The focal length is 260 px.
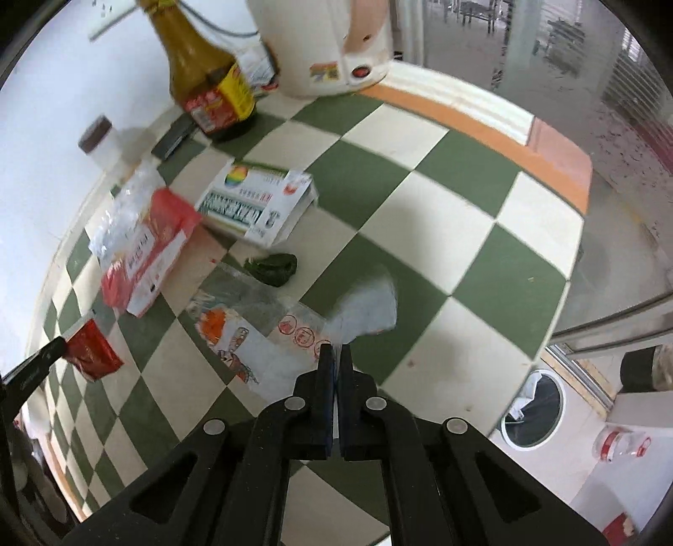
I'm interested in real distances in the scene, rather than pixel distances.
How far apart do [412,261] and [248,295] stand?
0.118 metres

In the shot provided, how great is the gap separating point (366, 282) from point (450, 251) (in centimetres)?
6.2

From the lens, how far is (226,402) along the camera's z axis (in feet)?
0.529

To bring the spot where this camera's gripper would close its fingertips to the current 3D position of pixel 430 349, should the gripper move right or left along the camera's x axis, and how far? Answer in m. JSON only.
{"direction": "right", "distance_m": 0.059}

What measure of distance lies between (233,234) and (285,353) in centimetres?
10.2

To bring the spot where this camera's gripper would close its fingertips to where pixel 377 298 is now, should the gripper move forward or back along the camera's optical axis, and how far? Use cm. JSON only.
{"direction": "forward", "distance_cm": 3.5}

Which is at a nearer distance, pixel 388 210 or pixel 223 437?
pixel 223 437

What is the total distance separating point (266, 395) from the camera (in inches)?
6.20

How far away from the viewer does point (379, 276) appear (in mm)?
168

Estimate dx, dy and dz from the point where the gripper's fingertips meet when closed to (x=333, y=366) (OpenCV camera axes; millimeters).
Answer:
(-1, -2, -23)

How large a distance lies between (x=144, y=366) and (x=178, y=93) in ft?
0.866

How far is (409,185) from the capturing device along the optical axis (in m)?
0.185

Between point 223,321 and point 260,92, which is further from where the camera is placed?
point 260,92

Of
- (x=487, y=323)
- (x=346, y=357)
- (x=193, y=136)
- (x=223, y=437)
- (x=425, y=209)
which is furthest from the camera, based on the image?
(x=193, y=136)

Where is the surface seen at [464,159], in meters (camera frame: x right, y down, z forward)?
(0.113, -0.107, 0.183)

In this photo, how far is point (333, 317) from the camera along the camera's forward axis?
6.54 inches

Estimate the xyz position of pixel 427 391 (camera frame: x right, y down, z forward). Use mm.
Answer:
(58, 65, 141)

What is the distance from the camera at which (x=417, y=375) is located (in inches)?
5.72

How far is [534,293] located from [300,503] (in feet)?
0.716

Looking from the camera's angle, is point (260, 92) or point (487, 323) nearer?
point (487, 323)

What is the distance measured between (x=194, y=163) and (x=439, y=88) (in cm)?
29.7

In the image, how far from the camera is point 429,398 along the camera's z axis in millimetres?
140

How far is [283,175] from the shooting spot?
193mm

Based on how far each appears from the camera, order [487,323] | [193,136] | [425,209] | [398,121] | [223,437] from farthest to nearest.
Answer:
[193,136], [398,121], [425,209], [487,323], [223,437]

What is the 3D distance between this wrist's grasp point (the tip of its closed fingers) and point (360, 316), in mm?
41

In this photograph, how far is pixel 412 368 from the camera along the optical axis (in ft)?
0.482

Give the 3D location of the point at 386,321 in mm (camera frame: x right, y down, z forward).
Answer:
(34, 23, 159)
